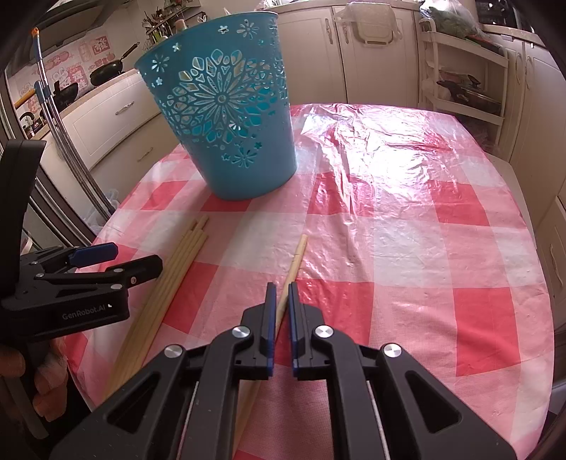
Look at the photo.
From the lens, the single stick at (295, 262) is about 144 mm away.
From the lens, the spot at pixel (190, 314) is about 133 mm away.
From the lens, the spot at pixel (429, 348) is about 85 mm away.
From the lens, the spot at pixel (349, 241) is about 144 mm away.
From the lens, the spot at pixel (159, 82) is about 105 mm away.
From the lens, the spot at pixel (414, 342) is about 90 mm away.
